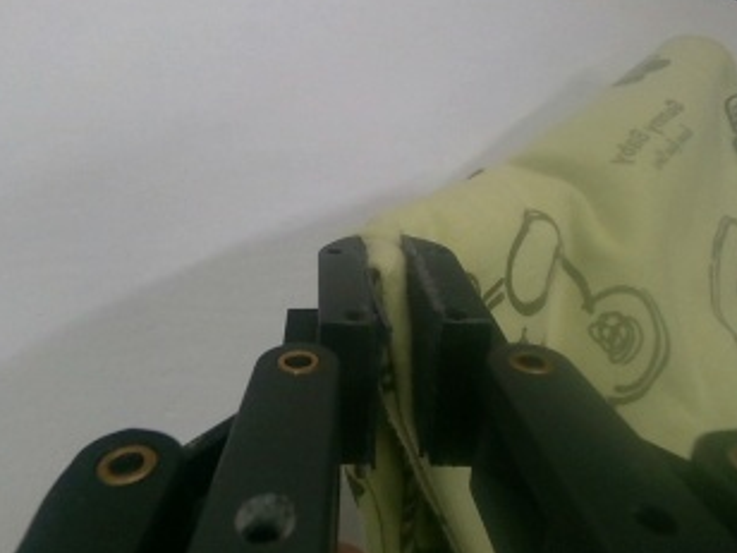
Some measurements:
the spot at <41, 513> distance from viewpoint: 5.0 centimetres.
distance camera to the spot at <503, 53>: 25.1 centimetres.
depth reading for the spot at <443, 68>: 23.3 centimetres.
